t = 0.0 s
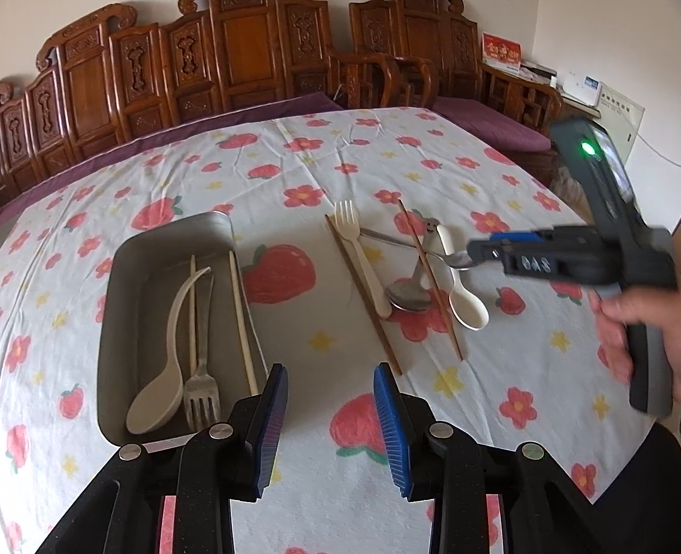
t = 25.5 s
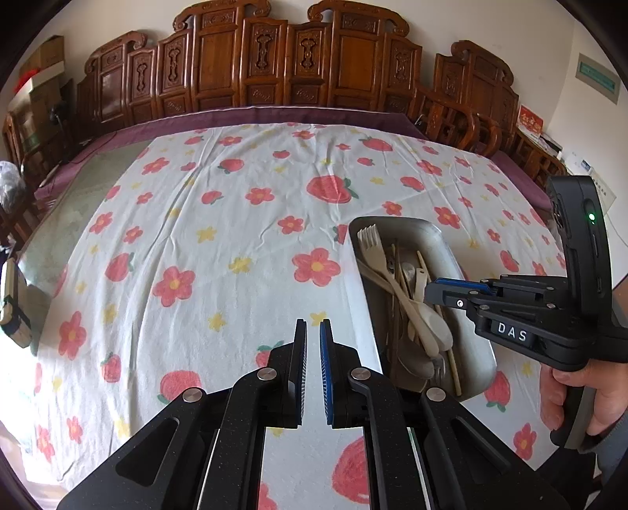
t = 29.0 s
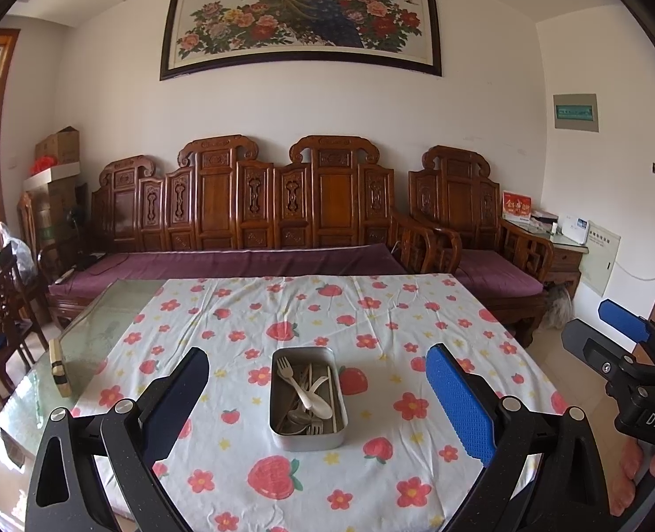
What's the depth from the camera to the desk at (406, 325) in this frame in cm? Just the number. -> 69.6
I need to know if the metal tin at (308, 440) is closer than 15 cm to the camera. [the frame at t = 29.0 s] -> No
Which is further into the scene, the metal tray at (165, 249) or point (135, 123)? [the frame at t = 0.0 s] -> point (135, 123)
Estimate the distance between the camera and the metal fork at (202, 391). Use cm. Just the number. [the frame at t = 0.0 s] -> 19.2
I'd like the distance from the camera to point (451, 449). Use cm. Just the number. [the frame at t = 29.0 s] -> 34.7
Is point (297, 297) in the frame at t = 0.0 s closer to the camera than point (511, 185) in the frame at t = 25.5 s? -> Yes
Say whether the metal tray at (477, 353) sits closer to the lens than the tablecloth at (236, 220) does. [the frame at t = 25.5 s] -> Yes
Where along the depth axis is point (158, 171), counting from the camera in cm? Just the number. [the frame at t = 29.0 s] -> 144.1
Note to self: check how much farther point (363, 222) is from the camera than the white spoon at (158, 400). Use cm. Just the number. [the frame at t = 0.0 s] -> 17.6
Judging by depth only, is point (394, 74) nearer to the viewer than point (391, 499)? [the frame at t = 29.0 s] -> No
